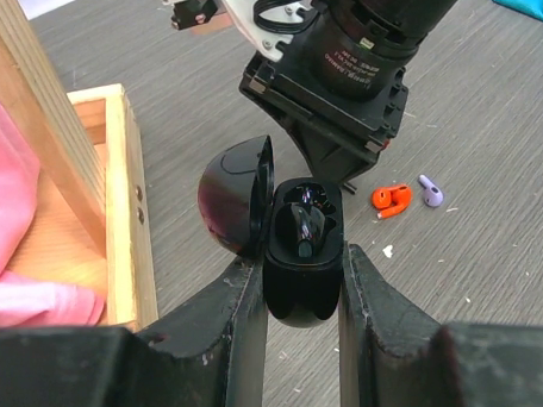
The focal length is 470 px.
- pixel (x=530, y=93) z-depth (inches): 17
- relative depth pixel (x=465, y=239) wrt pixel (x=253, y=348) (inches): 9
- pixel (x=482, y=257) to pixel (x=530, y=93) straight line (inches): 8
